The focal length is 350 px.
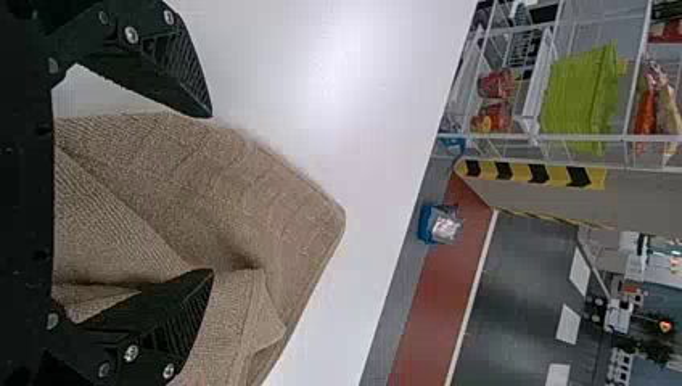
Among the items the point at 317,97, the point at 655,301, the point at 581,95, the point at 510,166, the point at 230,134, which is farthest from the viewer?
the point at 655,301

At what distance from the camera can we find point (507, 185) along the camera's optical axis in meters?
2.22

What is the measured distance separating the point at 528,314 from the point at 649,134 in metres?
3.56

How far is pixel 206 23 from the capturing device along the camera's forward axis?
0.25m

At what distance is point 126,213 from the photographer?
210 mm

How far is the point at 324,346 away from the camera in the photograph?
1.272ft

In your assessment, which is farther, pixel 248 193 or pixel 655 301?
pixel 655 301

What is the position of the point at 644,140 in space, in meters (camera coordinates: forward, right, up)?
(1.056, 0.909, 0.155)

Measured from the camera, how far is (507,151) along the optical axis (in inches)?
79.30

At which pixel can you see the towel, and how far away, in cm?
(234, 185), 28.0 cm

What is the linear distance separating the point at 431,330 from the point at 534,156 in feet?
4.18

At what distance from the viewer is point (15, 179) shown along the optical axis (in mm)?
92

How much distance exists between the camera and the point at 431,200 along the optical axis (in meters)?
2.11

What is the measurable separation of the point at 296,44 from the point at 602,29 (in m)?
1.86

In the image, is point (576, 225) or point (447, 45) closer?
point (447, 45)

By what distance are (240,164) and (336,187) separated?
122mm

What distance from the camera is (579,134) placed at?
119.4 centimetres

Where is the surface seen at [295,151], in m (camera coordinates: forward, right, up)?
(0.326, -0.048, 0.037)
